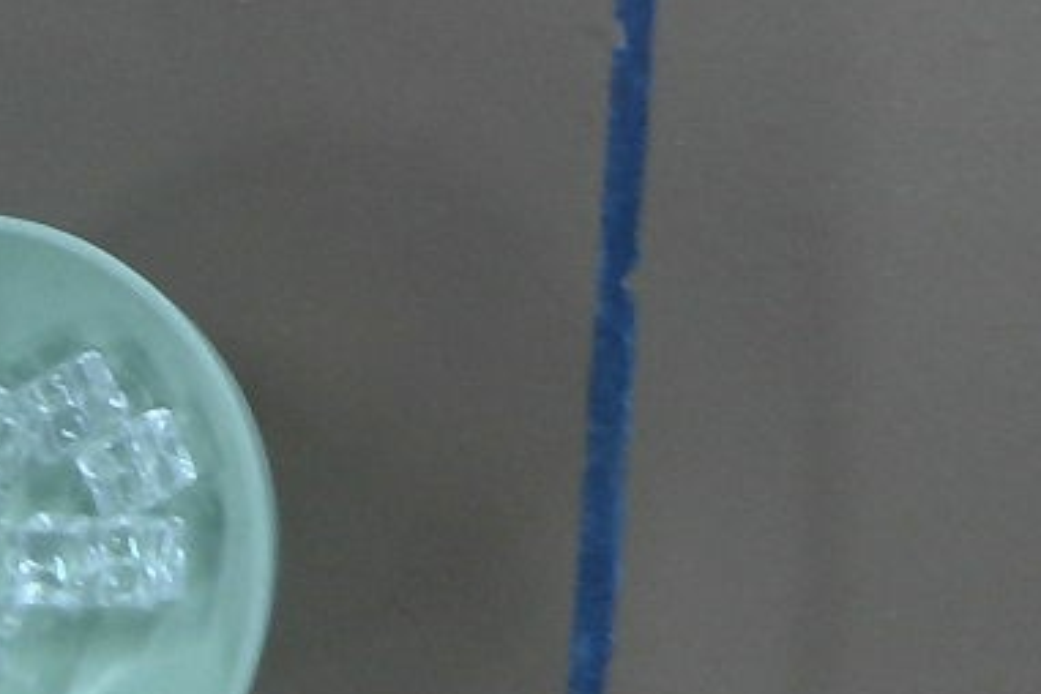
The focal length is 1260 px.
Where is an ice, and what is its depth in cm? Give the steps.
Pixel: (137, 465)
Endpoints: (89, 486), (183, 443)
Size in the image = sqrt((183 - 89)^2 + (486 - 443)^2) = 103 px
Actual size ≈ 2.5 cm
Distance from the camera = focal length * actual size / size in the image = 1260 * 2.5 / 103 = 30.6 cm
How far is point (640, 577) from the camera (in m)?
0.287
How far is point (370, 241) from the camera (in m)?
0.307
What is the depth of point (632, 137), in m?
0.301
